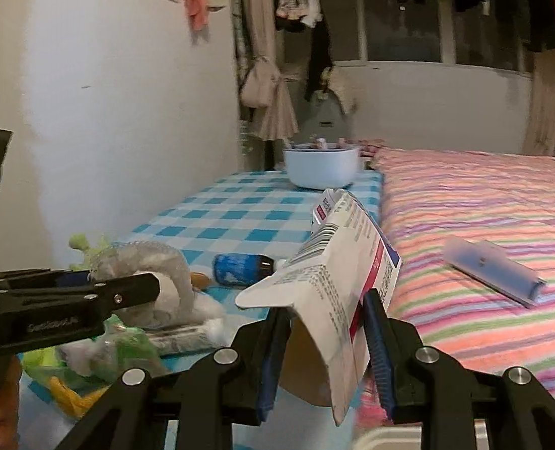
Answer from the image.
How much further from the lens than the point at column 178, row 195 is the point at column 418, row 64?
By about 3.3 feet.
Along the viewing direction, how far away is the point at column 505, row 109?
It's roughly 6.9 feet from the lens.
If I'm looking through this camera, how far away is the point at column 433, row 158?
That's 3.8 feet.
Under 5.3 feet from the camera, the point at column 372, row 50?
no
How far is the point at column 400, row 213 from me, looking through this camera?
It's about 2.1 feet away.
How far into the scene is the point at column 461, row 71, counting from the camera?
About 7.0 feet.
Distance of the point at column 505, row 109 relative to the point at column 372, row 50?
My estimate is 4.4 feet.
